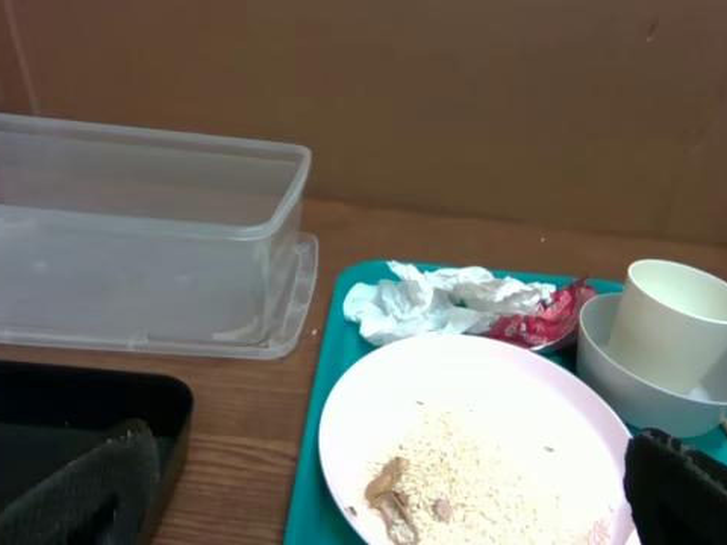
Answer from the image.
Distance from the claw tips to the plate @ column 455, row 373 is estimated at 25.5 centimeters.
The approach-axis offset between the TCP and the cup @ column 683, row 318 is 18.0 centimeters.
The side-to-side move that centers the gripper on the cup @ column 683, row 318 is 17.4 centimeters to the right.
